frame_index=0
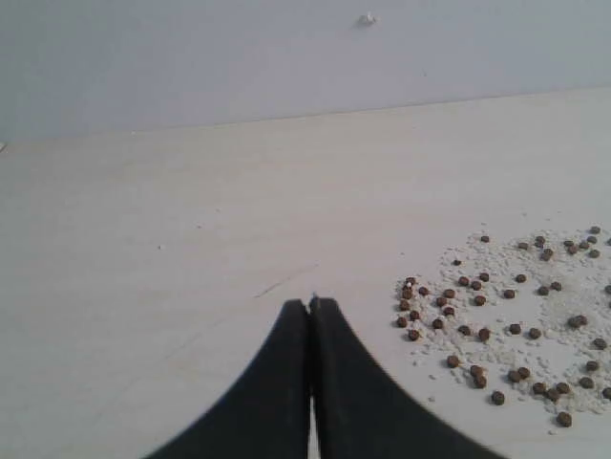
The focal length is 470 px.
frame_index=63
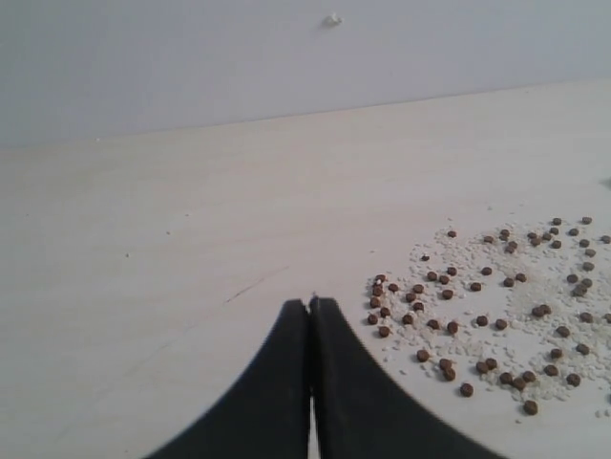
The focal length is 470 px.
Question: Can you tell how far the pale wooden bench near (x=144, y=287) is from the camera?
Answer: approx. 0.403 m

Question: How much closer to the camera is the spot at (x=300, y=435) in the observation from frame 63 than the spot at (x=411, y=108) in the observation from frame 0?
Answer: 0.617 m

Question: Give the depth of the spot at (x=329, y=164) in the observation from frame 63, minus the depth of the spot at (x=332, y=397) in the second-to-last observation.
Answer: 0.483 m

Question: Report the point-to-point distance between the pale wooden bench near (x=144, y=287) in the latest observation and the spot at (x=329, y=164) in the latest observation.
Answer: approx. 0.256 m

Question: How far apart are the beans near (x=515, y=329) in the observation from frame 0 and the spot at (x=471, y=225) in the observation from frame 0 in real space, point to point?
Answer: approx. 0.129 m

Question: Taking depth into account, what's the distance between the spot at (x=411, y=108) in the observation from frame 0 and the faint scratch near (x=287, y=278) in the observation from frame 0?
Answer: approx. 0.387 m

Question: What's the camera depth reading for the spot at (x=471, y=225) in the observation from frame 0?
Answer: approx. 0.440 m

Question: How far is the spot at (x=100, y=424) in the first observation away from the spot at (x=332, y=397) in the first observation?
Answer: approx. 0.283 m

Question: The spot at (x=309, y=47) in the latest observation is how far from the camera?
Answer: approx. 0.637 m

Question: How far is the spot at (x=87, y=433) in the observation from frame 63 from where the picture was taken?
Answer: approx. 0.295 m

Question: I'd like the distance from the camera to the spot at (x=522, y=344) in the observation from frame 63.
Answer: approx. 0.323 m

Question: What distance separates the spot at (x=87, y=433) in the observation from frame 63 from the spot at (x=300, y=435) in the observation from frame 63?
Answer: approx. 0.289 m

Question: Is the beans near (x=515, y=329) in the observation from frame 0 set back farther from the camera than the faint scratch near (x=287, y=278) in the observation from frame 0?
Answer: no

